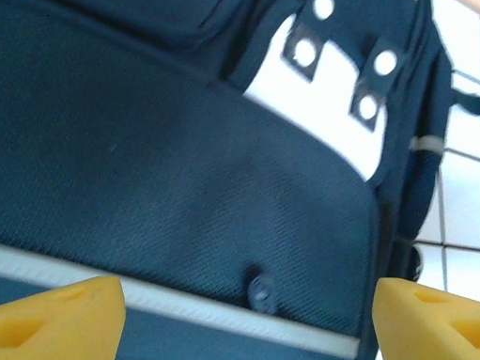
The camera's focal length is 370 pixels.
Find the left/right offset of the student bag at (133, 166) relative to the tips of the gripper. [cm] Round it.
left: 5cm

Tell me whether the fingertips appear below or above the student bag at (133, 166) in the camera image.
below

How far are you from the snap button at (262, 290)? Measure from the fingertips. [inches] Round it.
3in

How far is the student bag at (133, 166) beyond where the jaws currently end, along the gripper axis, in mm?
63mm

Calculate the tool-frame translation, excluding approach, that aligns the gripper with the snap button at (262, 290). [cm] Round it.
right: 1cm; down: 5cm

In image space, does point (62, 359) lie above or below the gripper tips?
below

